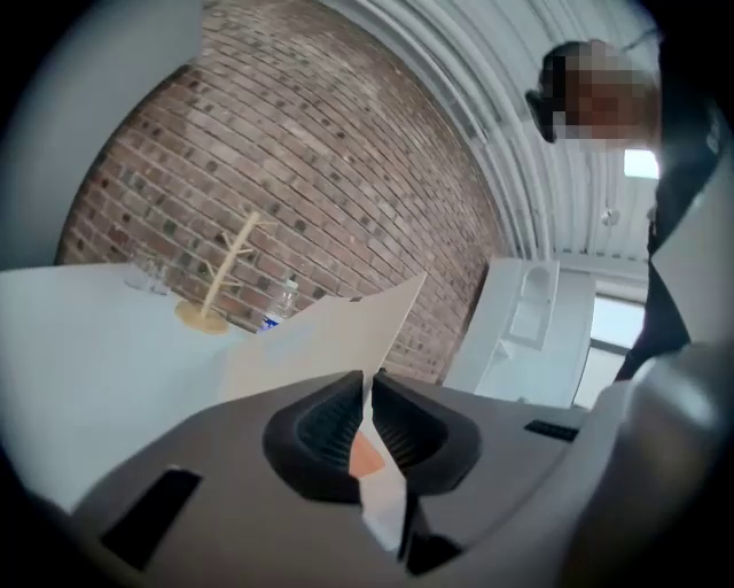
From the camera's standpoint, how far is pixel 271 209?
1.656 ft

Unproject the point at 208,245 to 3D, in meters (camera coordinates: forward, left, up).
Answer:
(0.420, 0.489, 0.138)

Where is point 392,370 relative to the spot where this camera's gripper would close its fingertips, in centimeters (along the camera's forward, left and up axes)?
(81.4, -14.5, -40.4)

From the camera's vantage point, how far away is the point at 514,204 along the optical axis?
4.422 feet

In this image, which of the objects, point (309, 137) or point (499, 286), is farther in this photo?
point (499, 286)

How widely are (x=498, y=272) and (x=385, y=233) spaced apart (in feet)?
3.55

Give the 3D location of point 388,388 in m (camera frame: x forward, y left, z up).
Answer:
(0.086, -0.012, -0.054)

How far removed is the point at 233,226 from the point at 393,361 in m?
0.95

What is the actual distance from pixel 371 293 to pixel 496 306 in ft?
3.34

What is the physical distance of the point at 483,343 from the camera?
106.8 cm

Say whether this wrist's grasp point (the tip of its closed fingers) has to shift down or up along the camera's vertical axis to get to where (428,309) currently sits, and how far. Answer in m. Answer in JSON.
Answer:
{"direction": "down", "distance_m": 0.065}

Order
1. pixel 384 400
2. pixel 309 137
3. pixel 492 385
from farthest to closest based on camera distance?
pixel 492 385
pixel 309 137
pixel 384 400

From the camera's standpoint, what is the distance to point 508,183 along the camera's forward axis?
116.6 cm

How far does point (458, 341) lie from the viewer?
1.29 m

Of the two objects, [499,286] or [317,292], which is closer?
[317,292]

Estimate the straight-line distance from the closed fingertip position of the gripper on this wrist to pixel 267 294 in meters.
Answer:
0.56

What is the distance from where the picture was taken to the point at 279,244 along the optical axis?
54.0 cm

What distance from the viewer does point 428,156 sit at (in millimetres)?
835

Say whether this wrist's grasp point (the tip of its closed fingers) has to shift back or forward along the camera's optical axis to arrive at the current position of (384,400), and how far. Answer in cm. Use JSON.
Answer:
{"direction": "back", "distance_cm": 2.2}

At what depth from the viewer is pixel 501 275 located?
3.850ft

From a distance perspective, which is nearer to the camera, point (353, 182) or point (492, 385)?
point (353, 182)

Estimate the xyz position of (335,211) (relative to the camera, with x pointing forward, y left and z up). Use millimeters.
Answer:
(624, 116, 297)

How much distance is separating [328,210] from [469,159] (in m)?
1.33

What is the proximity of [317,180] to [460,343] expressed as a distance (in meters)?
1.50

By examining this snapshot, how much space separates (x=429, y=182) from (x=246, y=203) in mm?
913

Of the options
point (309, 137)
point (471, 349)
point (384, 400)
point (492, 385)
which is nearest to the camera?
point (384, 400)

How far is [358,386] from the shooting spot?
0.310 feet
